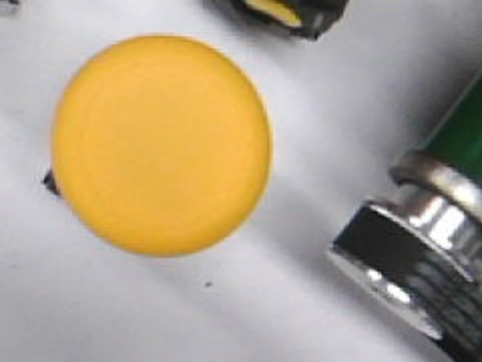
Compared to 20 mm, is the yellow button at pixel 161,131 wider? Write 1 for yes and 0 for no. 1
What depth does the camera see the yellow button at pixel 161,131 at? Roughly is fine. 170 mm from the camera.
